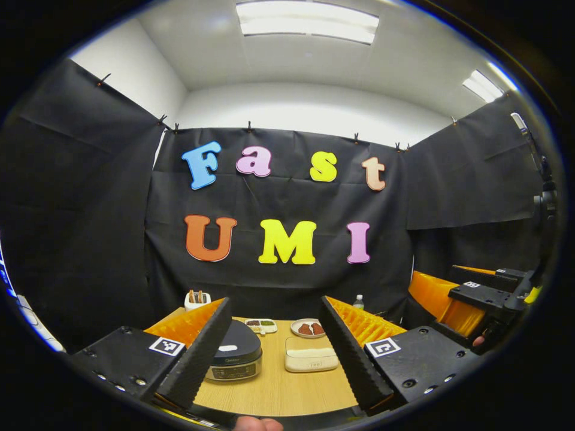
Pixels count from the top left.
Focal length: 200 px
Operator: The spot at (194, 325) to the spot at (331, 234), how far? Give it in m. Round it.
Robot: 1.07
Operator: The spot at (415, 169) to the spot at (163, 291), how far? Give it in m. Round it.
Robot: 1.92
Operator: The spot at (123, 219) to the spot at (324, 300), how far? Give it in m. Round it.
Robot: 1.12
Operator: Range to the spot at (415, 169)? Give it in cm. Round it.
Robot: 111
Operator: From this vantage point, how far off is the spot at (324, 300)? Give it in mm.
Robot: 136
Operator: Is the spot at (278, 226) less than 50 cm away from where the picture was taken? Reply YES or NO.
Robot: NO.
